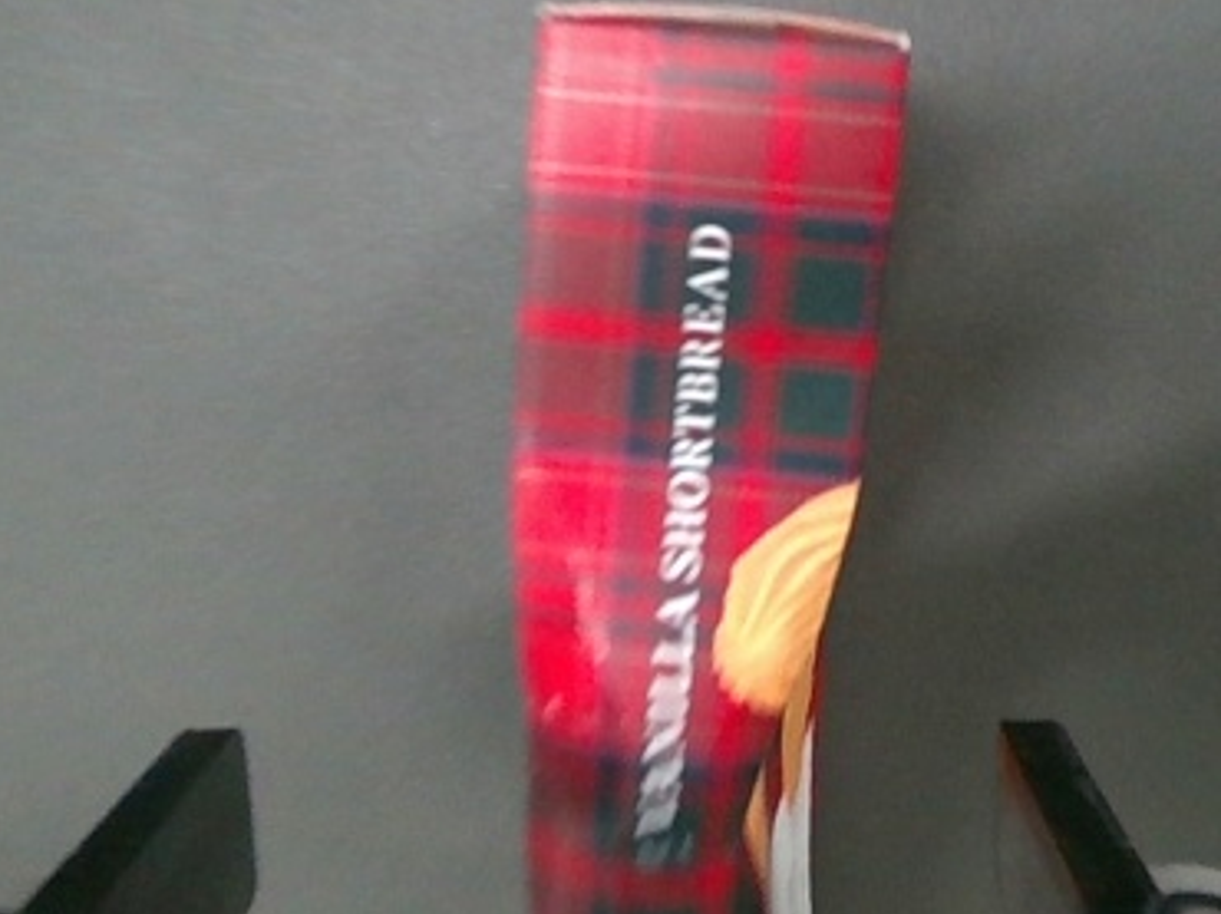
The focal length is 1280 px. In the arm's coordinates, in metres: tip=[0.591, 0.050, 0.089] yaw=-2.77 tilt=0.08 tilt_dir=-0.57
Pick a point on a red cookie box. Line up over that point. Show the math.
Red cookie box: pixel (707, 536)
Spot straight below the gripper: (613, 733)
Offset right in the image ≈ 0.013 m
Offset up in the image ≈ 0.030 m
Image right, in the arm's axes = (cos(yaw), sin(yaw)) = (cos(-2.77), sin(-2.77)) = (-0.932, -0.363)
Image up, in the arm's axes = (-sin(yaw), cos(yaw)) = (0.363, -0.932)
Move = offset right × image right + offset up × image up = 0.013 × (-0.932, -0.363) + 0.030 × (0.363, -0.932) = (-0.001, -0.033) m
Target = tip + move = (0.591, 0.050) + (-0.001, -0.033) = (0.590, 0.017) m
Distance to move = √((-0.001)² + (-0.033)²) = 0.033 m
Lined up before moving (within 0.02 m)? 0.033 ≥ 0.02, so no
